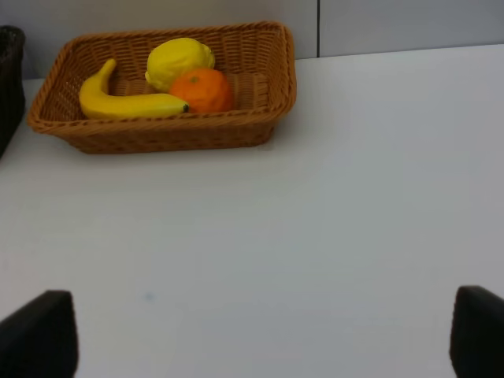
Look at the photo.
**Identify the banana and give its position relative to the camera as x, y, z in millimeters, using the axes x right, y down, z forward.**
(-174, -99, 551)

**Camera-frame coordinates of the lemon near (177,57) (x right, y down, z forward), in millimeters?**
(-88, -160, 566)

